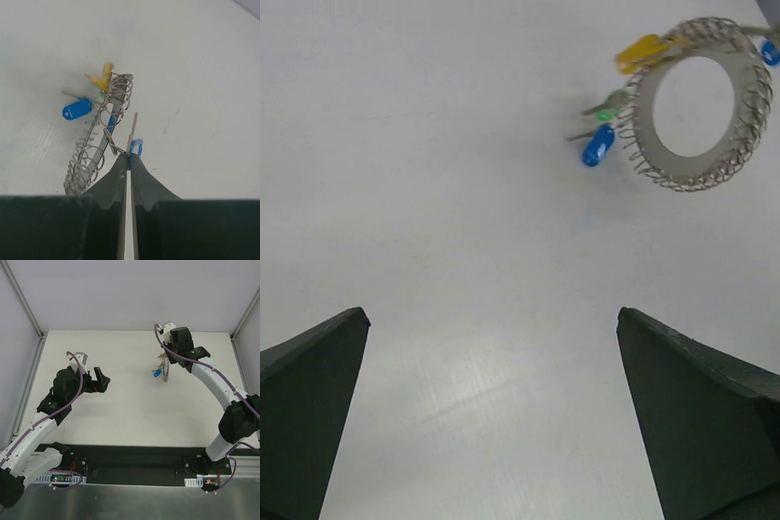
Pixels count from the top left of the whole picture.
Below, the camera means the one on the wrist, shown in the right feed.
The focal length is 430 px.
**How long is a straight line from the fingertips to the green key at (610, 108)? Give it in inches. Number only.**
15.5

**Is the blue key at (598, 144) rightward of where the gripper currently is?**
Yes

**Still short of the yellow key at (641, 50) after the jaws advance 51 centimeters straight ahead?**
No

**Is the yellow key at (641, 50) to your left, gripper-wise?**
No

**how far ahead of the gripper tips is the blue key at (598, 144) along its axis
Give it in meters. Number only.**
0.301

